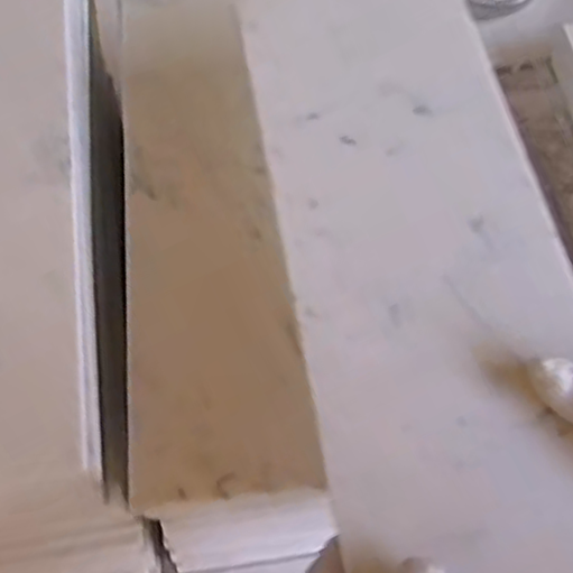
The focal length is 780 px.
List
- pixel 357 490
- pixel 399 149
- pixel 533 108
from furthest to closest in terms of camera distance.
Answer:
pixel 533 108 → pixel 399 149 → pixel 357 490

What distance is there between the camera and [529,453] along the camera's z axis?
36.5cm

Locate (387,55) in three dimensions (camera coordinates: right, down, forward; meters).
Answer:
(0.066, -0.150, 0.507)

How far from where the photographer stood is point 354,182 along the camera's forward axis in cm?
45.4

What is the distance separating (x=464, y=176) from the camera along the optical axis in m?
0.45

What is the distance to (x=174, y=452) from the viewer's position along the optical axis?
1.525ft

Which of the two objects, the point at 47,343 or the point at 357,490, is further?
the point at 47,343

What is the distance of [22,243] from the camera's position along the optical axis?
49.7cm

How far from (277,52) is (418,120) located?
10.7 cm

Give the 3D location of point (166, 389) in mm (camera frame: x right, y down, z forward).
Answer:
(-75, 65, 489)

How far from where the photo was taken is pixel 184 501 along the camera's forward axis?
17.80 inches

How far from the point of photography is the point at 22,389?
447mm

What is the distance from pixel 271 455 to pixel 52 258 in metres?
0.18

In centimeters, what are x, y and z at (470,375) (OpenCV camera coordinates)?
(9.2, 4.5, 38.9)

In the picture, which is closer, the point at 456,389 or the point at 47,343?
the point at 456,389

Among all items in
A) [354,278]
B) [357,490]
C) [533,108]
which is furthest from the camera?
[533,108]

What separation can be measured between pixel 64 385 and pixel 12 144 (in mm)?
190

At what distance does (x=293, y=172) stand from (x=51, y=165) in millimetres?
178

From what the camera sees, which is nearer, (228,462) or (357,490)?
(357,490)

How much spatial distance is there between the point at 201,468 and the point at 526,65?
60.7cm

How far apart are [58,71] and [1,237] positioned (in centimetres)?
14.1

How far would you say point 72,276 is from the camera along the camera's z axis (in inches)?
19.08

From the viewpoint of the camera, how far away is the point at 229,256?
52.8 cm
